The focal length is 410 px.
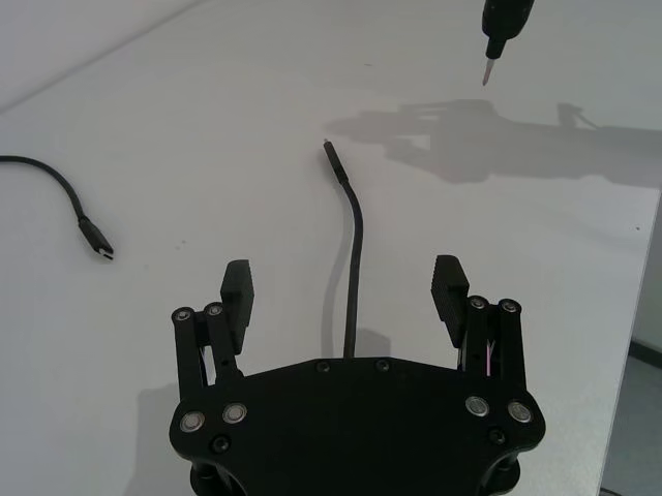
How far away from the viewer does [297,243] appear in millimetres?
249

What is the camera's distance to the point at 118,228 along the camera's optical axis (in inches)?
10.52

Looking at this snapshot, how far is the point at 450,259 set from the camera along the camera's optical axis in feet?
0.546

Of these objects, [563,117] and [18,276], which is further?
[563,117]

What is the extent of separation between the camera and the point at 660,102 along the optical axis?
0.317 metres

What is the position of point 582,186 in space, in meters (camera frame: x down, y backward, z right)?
(-0.041, -0.264, 0.165)

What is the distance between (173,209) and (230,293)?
14.6cm

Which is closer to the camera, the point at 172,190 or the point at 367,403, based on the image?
the point at 367,403

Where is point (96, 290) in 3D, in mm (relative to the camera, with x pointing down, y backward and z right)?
(24, -236, -136)

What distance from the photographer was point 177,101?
36.2 centimetres

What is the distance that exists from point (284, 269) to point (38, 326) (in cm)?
14.0

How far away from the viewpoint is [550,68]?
0.359 m

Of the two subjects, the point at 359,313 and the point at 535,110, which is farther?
the point at 535,110

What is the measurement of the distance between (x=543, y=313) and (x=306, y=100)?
0.252m

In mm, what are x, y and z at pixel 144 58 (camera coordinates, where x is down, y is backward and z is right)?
(-200, -421, -194)

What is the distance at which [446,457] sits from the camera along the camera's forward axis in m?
0.088

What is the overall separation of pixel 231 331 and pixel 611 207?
24.2 cm

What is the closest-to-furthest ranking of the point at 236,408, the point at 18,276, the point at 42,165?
the point at 236,408 → the point at 18,276 → the point at 42,165

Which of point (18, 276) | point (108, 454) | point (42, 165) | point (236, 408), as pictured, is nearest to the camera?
point (236, 408)

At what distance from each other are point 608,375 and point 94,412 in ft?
0.791

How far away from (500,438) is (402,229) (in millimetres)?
167

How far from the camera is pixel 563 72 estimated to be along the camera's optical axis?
35.4 cm

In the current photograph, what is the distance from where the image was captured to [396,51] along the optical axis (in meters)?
0.399
